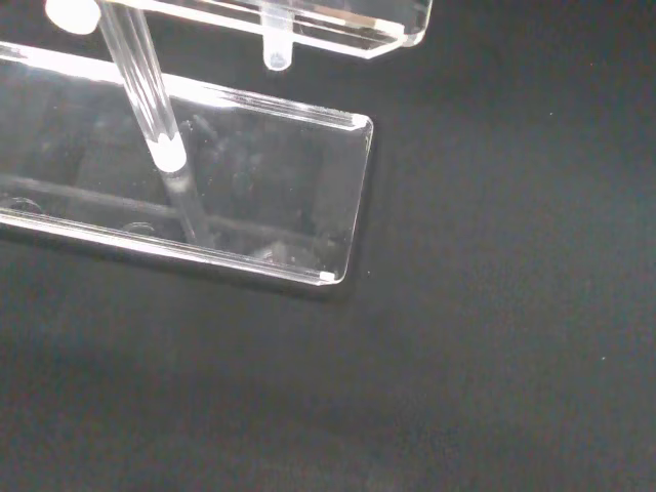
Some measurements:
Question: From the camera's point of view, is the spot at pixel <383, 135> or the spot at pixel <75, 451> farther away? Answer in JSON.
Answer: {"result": "spot at pixel <383, 135>"}

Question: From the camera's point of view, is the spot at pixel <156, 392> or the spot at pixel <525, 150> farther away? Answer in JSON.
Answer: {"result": "spot at pixel <525, 150>"}

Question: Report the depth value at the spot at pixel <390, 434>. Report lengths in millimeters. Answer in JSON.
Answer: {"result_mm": 291}

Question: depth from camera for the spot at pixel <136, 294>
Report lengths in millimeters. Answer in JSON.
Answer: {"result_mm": 303}

